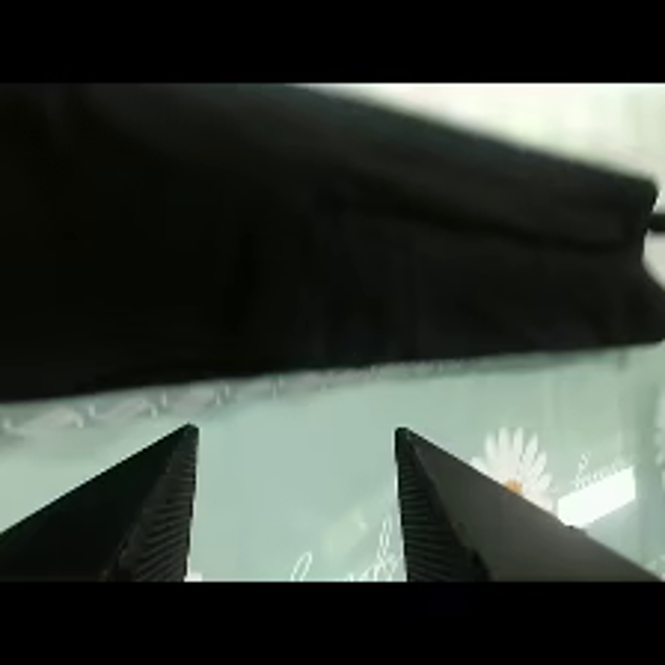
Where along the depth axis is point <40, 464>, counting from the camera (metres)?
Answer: Its depth is about 0.286 m.
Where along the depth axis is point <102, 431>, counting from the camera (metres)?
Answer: Its depth is about 0.304 m.
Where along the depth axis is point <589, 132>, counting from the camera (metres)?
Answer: Its depth is about 0.587 m.
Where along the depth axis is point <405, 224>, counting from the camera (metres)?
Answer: Its depth is about 0.436 m.
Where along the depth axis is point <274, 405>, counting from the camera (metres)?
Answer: Its depth is about 0.366 m.
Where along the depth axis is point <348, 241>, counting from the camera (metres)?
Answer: Its depth is about 0.404 m.
